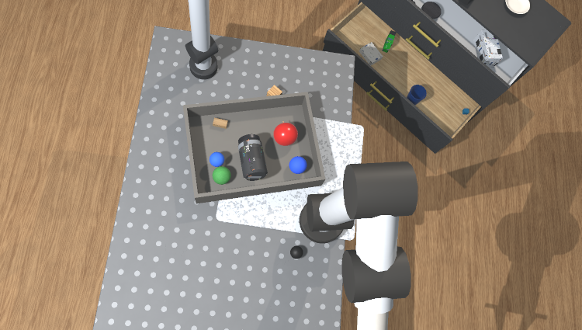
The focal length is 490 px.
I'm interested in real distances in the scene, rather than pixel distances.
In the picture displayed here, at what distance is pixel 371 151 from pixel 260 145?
99.6 cm

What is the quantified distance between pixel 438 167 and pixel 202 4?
4.999ft

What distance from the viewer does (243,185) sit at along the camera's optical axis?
5.080 ft

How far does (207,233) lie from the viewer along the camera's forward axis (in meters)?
1.495

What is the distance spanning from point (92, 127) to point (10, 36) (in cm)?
60.9

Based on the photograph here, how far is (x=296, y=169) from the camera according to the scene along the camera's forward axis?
1538 millimetres

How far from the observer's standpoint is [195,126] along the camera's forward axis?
5.218 ft

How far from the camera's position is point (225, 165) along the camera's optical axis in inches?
61.52

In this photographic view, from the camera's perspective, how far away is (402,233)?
2.268m

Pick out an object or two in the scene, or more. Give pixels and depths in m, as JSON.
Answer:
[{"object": "ball", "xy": [221, 175], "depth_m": 1.494}, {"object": "jar", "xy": [252, 158], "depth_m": 1.473}]

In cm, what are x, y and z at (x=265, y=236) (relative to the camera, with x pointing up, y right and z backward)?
(-22.1, -7.8, -151.4)

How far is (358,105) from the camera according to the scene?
244.4cm

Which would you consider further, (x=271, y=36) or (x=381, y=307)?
(x=271, y=36)

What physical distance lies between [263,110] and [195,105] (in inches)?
9.07

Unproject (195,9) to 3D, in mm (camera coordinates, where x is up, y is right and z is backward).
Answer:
(411, -251, -1305)

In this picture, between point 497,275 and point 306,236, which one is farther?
point 497,275

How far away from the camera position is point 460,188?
2.373 metres

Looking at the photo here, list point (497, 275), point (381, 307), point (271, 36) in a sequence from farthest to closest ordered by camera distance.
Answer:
point (271, 36), point (497, 275), point (381, 307)
